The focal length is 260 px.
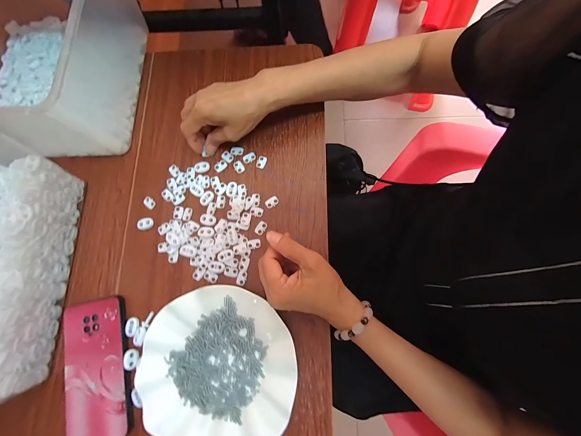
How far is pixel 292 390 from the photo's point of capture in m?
0.286

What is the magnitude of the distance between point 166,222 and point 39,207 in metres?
0.140

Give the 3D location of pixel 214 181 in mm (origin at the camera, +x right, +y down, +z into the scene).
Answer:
(-111, -54, 376)

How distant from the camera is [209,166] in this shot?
38.2cm

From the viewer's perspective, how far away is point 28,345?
0.997 ft

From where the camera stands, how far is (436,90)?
1.140 ft

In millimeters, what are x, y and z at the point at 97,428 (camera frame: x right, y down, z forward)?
(-228, 248, 302)

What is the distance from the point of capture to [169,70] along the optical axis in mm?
421

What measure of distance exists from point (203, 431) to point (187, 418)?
0.079ft

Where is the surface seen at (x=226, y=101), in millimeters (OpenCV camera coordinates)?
(-80, -145, 320)

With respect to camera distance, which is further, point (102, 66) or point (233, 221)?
point (102, 66)

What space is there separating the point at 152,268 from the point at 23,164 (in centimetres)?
19.7

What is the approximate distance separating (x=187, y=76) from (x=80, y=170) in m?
0.222

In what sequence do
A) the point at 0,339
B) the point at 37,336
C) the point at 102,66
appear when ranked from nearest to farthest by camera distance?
the point at 0,339, the point at 37,336, the point at 102,66

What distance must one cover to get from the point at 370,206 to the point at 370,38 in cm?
103.9

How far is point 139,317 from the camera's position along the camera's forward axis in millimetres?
339

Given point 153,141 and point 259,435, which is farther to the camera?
point 153,141

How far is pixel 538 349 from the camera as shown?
309 millimetres

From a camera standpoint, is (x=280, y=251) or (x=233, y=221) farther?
(x=233, y=221)

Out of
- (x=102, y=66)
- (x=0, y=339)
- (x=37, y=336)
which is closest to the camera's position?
(x=0, y=339)

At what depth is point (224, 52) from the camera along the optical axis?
1.376ft

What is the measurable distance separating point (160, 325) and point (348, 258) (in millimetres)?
294

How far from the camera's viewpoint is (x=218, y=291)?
0.322 m
